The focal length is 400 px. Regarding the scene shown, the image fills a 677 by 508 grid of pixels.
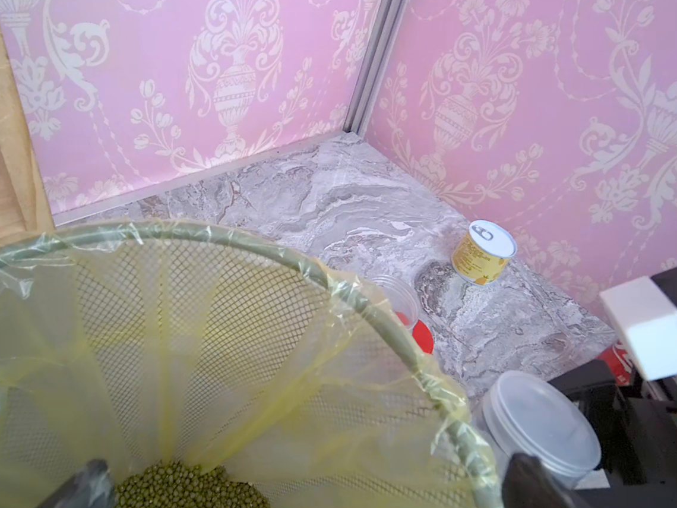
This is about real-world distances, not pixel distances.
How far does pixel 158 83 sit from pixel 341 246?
13.25 inches

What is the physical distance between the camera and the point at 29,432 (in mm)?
185

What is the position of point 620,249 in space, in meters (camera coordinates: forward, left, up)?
(0.664, -0.440, 0.007)

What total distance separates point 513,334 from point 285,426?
45.0 centimetres

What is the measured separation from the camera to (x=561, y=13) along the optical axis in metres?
0.60

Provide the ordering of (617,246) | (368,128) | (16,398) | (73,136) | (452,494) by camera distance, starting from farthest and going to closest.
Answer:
(368,128)
(617,246)
(73,136)
(16,398)
(452,494)

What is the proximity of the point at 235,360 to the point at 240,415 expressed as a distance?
0.159ft

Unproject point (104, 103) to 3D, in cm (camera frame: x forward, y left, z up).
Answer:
(48.7, 30.0, 18.0)

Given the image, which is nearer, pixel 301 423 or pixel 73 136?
pixel 301 423

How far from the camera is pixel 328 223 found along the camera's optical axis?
0.65m

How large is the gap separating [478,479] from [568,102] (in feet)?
2.12

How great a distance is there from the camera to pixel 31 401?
180 millimetres

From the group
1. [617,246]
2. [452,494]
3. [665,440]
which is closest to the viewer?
[452,494]

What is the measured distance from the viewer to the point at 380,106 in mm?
868

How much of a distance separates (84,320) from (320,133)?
71.3 cm

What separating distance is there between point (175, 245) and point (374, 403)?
4.49 inches

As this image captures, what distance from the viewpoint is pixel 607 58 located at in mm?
589

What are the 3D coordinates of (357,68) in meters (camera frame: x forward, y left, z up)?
(0.816, -0.035, 0.354)

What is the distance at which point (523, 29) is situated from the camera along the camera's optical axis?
645 millimetres

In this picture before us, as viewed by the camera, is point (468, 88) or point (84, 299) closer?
point (84, 299)

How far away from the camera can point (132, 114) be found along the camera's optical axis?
1.715ft

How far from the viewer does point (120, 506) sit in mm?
298

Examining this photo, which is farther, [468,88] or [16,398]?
[468,88]
